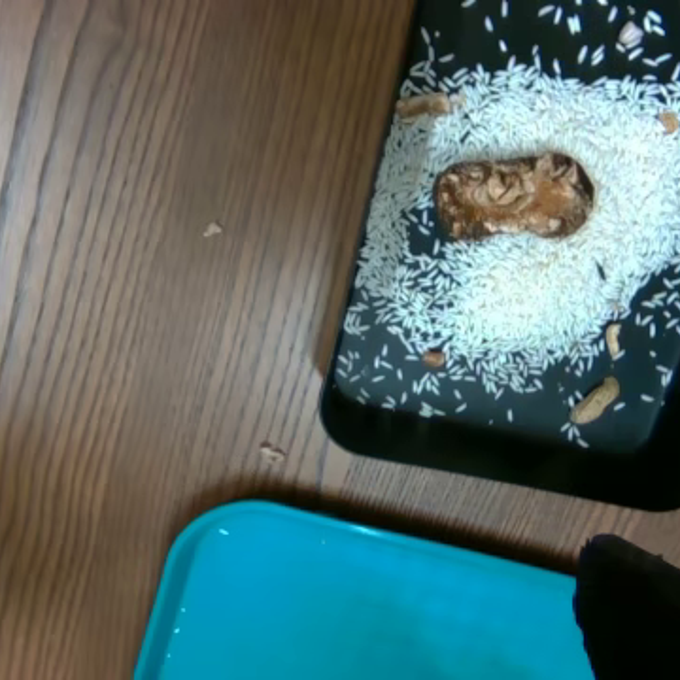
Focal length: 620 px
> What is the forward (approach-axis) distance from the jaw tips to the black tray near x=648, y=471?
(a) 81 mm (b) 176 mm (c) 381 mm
(b)
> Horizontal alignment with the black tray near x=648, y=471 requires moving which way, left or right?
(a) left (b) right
(b)
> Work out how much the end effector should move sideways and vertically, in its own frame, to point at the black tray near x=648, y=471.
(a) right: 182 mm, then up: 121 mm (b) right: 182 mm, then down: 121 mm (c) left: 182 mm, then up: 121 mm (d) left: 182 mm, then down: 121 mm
(b)
